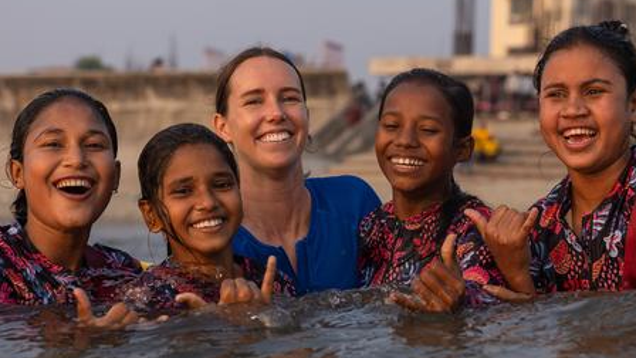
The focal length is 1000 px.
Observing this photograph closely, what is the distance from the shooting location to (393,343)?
146 inches

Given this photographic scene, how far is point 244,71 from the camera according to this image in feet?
15.7

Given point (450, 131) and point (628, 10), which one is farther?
point (628, 10)

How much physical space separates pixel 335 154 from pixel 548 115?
18.3m

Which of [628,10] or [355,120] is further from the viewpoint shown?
[628,10]

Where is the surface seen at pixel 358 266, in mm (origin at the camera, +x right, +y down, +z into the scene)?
(197, 426, 4912)

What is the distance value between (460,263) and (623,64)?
1069 mm

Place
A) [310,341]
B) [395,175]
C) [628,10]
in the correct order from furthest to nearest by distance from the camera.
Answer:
[628,10] → [395,175] → [310,341]

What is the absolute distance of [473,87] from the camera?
31786mm

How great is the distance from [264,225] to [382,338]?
1155 mm

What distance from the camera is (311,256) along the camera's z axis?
15.7 ft

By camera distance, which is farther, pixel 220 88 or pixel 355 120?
pixel 355 120

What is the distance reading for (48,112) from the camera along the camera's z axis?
4.25m

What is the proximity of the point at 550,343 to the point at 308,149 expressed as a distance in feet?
6.20

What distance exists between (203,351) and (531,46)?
3858 centimetres

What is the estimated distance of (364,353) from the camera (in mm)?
3592

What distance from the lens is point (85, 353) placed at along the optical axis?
3.63 metres

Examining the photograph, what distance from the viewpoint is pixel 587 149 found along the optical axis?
412cm

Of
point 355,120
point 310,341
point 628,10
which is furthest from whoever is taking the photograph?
point 628,10

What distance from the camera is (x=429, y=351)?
355cm

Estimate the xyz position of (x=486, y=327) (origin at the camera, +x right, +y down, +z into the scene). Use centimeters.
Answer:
(64, 56, 382)

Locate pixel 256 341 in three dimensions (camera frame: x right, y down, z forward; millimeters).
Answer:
(-230, 604, 3748)

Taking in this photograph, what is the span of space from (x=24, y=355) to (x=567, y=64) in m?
2.43
